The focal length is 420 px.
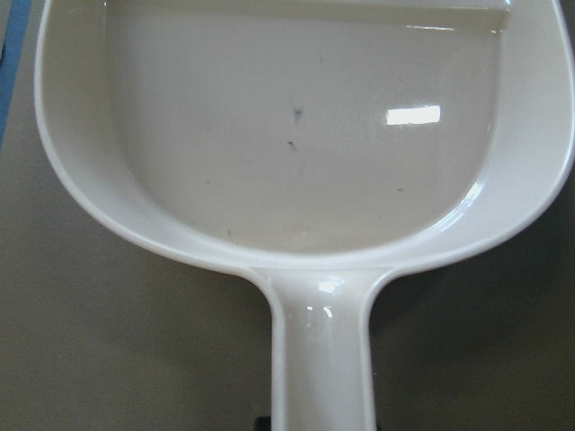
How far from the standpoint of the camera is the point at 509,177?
19.2 cm

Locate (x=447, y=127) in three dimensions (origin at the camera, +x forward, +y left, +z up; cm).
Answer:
(20.9, -8.0, 4.5)

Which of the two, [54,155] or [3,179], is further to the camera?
[3,179]

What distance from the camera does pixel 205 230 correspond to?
0.195 metres

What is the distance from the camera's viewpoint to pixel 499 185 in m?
0.194

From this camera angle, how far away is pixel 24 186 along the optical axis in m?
0.199

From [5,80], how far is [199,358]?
16.9 cm

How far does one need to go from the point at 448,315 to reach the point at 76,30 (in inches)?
8.70

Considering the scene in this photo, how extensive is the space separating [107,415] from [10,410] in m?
0.041

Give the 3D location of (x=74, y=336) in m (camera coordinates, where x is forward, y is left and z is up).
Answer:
(0.186, 0.095, -0.053)

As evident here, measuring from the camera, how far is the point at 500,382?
19.2cm

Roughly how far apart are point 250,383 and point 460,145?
0.152 m

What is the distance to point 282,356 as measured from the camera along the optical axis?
128 millimetres

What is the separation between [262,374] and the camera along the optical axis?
187 millimetres

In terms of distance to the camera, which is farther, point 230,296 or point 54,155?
point 230,296

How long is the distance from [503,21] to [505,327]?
0.156 meters

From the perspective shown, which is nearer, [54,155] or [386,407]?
[54,155]

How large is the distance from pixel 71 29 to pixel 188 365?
0.537 feet

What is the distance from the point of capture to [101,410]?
0.591 feet

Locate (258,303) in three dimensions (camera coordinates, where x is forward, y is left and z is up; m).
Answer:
(0.193, 0.014, -0.040)

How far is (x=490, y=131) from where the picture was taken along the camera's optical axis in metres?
0.209
